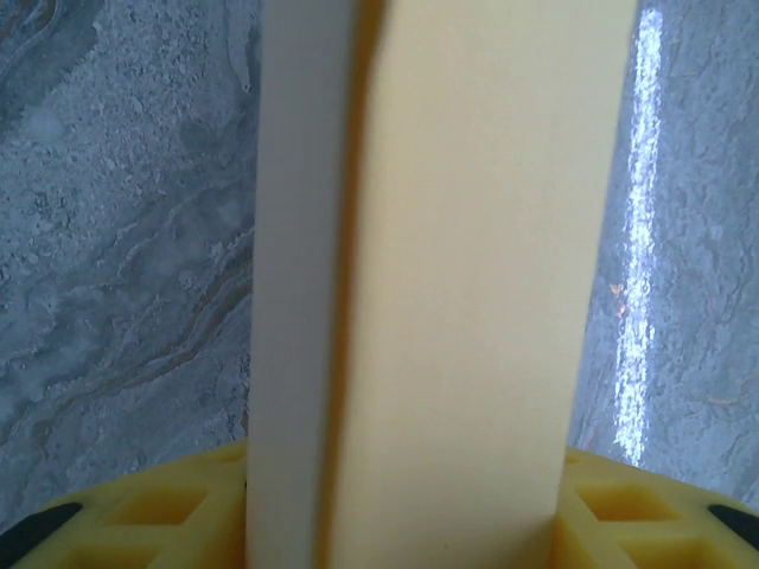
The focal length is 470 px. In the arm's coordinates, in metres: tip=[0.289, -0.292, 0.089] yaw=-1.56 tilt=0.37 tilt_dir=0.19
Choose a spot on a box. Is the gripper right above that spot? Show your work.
Box: pixel (476, 274)
Going straight down, the gripper lands at: (406, 366)
Error right in the image ≈ 0.012 m
Error up in the image ≈ 0.040 m
Image right, in the arm's axes = (cos(yaw), sin(yaw)) = (cos(-1.56), sin(-1.56)) = (0.011, -1.000)
Image up, in the arm's axes = (-sin(yaw), cos(yaw)) = (1.000, 0.011)
Move = error right × image right + error up × image up = 0.012 × (0.011, -1.000) + 0.040 × (1.000, 0.011) = (0.040, -0.012) m
Target = tip + move = (0.289, -0.292) + (0.040, -0.012) = (0.329, -0.304) m
Distance to move = √(0.040² + (-0.012)²) = 0.042 m
Lined up (within 0.02 m)? 0.042 ≥ 0.02, so no
